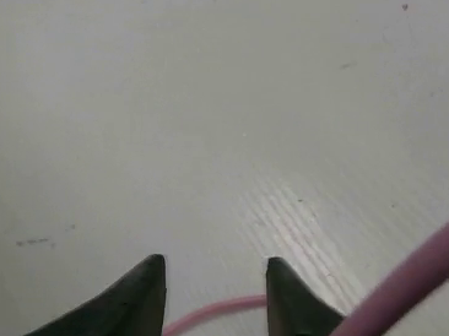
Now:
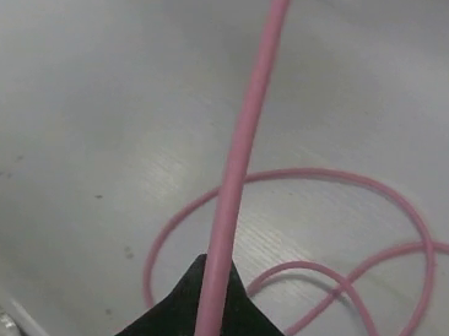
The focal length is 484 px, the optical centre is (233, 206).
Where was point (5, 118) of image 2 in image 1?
[76, 171]
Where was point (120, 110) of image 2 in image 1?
[208, 207]
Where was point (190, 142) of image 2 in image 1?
hidden
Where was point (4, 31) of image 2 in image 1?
[115, 66]
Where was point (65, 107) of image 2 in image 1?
[145, 180]
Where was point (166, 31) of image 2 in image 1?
[301, 117]
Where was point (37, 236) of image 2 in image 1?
out of view
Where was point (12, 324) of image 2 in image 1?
out of view
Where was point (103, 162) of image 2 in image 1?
hidden
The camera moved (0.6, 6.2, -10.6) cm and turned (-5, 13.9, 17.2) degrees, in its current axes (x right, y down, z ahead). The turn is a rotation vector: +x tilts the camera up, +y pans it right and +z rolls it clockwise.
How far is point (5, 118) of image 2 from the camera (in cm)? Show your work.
In image 1: (76, 171)
Lens distortion: small
Without the rotation = (76, 171) rotated by (5, -13.9, -17.2) degrees = (-78, 195)
Parallax in x = -78 - 5 = -83 px
Pixels from centre = -78 - 233 = -311 px
Depth = (focal length × move right - pixels from centre × move ahead) / parallax = (484 × 0.6 - (-311) × (-10.6)) / (-83) = (290.4 - 3296.6) / (-83) = -3006.2 / (-83) = 36.2 cm
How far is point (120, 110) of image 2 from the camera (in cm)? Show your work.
In image 1: (208, 207)
Lens distortion: small
Without the rotation = (208, 207) rotated by (5, -13.9, -17.2) degrees = (83, 190)
Parallax in y = 190 - 110 = 80 px
Pixels from centre = 190 - 206 = -16 px
Depth = (focal length × move down - pixels from centre × move ahead) / parallax = (484 × 6.2 - (-16) × (-10.6)) / 80 = (3000.8 - 169.6) / 80 = 2831.2 / 80 = 35.4 cm
